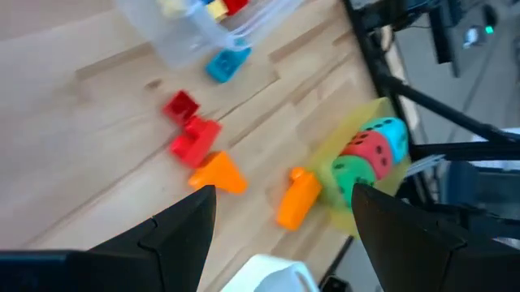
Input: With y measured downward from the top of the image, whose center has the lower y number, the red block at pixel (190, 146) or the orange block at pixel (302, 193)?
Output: The red block.
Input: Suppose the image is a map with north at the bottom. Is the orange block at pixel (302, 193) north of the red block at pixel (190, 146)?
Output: Yes.
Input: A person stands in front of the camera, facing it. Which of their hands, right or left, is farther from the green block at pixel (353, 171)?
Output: Right.
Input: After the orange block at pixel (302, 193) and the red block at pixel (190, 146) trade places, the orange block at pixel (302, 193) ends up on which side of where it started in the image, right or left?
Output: Left.
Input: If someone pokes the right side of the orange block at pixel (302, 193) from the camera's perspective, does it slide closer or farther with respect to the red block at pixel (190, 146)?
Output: Closer.
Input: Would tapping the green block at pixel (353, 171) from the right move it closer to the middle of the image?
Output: Yes.
